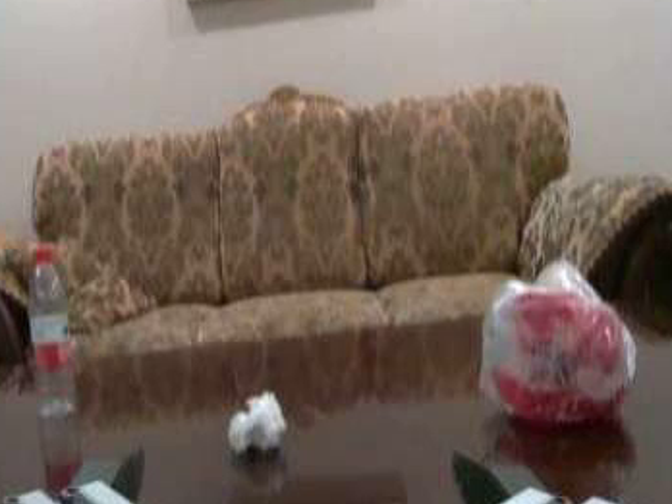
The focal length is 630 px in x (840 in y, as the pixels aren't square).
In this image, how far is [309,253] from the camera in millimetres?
2245

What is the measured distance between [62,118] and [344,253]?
1.299 meters

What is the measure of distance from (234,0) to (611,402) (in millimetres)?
2144

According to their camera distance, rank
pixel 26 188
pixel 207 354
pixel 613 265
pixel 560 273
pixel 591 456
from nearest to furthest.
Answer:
pixel 591 456, pixel 560 273, pixel 207 354, pixel 613 265, pixel 26 188

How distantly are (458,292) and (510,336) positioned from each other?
1195 mm

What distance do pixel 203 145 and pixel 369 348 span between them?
1367 mm

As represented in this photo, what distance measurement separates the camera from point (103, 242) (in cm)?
225.6

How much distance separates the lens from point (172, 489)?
67.3 centimetres

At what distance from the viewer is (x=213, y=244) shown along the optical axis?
2.272 meters

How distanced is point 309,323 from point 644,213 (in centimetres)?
86.5

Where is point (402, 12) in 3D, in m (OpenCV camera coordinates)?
(0.256, -0.719, 2.565)

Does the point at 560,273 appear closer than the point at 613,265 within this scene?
Yes

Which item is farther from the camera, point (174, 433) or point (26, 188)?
point (26, 188)

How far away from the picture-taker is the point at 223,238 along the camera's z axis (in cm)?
227.3

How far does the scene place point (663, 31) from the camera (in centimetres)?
258.7

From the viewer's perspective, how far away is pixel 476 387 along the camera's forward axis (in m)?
0.916

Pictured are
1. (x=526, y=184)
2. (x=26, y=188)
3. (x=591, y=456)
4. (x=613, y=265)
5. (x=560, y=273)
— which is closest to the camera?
(x=591, y=456)

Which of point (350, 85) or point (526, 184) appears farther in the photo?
point (350, 85)

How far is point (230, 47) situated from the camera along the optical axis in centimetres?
255.8

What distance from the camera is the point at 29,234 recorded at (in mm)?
2529

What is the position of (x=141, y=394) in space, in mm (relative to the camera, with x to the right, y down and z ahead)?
(-319, 175, 995)

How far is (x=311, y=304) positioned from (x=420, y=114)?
71.2 cm

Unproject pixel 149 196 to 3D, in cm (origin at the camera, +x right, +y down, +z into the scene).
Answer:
(-70.1, -15.8, 228.5)
